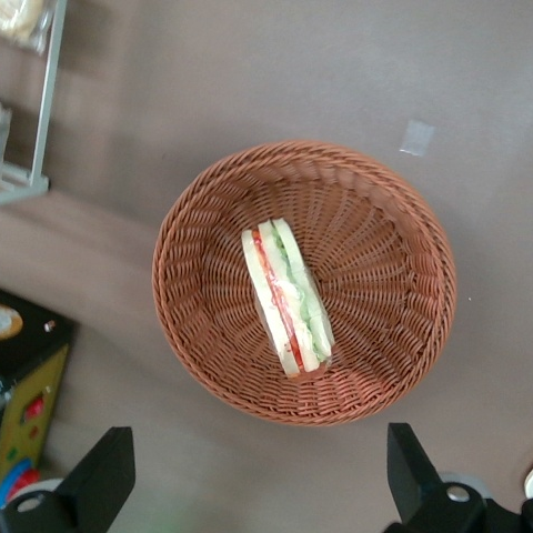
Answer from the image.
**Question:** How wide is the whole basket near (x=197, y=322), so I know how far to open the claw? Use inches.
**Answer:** Roughly 11.5 inches.

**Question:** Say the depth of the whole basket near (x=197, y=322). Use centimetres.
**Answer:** It's about 46.9 centimetres away.

